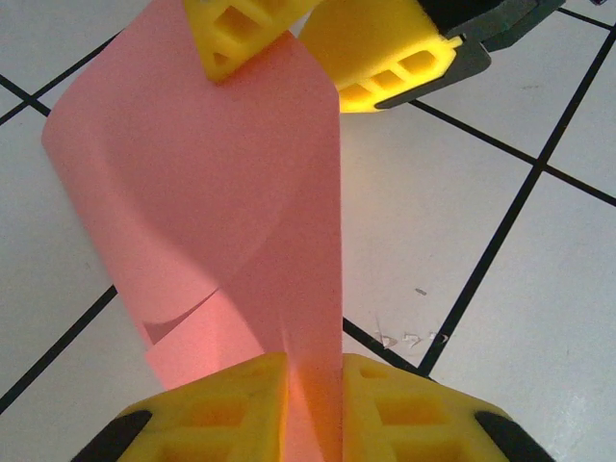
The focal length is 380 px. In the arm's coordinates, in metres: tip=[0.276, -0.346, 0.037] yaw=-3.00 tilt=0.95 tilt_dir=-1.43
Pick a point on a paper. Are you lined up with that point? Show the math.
Paper: pixel (211, 192)
Where the gripper would land if lowered straight down: (312, 371)
Error right in the image ≈ -0.031 m
Error up in the image ≈ 0.053 m
Image right, in the arm's axes = (cos(yaw), sin(yaw)) = (cos(-3.00), sin(-3.00)) = (-0.990, -0.141)
Image up, in the arm's axes = (-sin(yaw), cos(yaw)) = (0.141, -0.990)
Move = error right × image right + error up × image up = -0.031 × (-0.990, -0.141) + 0.053 × (0.141, -0.990) = (0.038, -0.048) m
Target = tip + move = (0.276, -0.346) + (0.038, -0.048) = (0.314, -0.394) m
Distance to move = √(0.038² + (-0.048)²) = 0.061 m
Lined up (within 0.02 m)? 0.061 ≥ 0.02, so no
